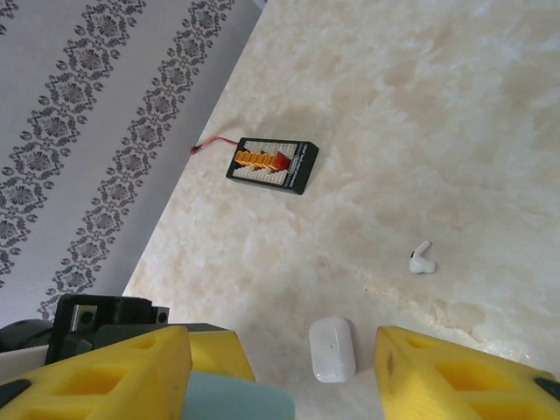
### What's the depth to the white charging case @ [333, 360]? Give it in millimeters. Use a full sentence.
From where the picture was taken, the white charging case @ [333, 360] is about 322 mm away.

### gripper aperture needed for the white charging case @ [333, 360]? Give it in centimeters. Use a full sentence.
The white charging case @ [333, 360] is roughly 4.3 cm across.

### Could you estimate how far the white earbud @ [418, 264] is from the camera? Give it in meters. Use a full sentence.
The z-distance from the camera to the white earbud @ [418, 264] is 0.311 m.

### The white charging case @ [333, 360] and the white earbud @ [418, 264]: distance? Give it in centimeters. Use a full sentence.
Taking depth into account, the white charging case @ [333, 360] and the white earbud @ [418, 264] are 11.9 cm apart.

